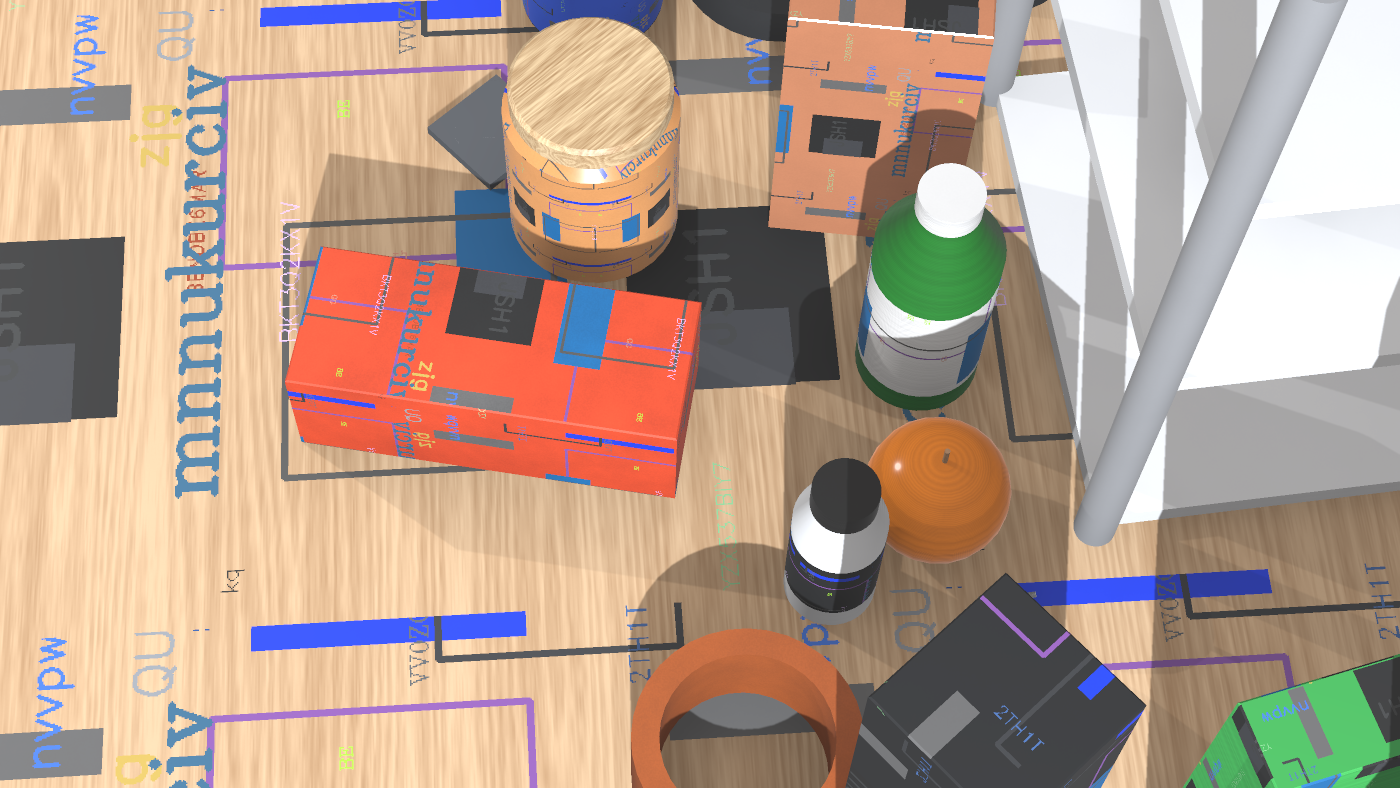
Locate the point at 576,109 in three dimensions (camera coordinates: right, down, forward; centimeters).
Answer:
(-5.6, -12.9, 109.6)

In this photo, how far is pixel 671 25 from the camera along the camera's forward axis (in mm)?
1261

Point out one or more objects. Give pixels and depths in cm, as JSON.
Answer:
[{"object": "box", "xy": [873, 105], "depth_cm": 110.2}, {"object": "bottle", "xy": [836, 543], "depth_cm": 103.9}]

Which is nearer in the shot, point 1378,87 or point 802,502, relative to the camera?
point 1378,87

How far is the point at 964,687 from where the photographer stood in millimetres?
875

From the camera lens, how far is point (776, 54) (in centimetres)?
125.4

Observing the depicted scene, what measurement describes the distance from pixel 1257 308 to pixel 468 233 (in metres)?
0.397

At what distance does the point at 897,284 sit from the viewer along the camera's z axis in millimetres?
1071

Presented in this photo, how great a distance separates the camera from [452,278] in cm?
111.5

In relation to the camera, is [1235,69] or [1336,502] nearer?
[1235,69]

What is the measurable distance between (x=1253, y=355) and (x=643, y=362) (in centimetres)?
27.2

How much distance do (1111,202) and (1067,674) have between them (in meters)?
0.251

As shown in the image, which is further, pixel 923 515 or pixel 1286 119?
pixel 923 515

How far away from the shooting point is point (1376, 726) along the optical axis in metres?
0.894

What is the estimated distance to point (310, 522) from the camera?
1.127m

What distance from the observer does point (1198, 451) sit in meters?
1.143

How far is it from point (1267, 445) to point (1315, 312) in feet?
0.454

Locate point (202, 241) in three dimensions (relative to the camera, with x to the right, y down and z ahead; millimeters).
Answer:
(-246, -75, 1195)
